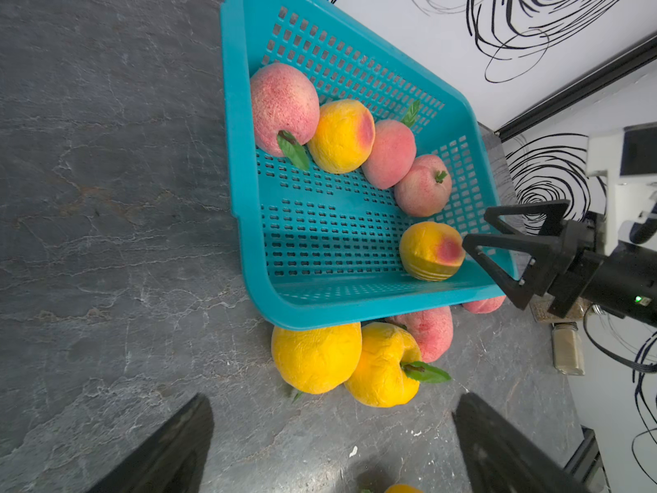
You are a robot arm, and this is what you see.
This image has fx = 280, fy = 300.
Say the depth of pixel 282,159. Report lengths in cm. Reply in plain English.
Pixel 282,159 has a depth from the camera of 30.8 centimetres.
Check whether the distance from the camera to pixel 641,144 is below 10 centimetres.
Nope
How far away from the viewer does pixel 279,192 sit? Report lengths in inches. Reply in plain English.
The camera is separated from pixel 279,192 by 11.5 inches.
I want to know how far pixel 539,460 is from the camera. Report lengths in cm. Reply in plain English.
In this image, the depth of pixel 539,460 is roughly 6.3 centimetres.
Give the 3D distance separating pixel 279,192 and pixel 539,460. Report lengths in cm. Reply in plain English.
The actual distance between pixel 279,192 and pixel 539,460 is close to 27.1 centimetres.
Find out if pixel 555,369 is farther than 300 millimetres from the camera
Yep
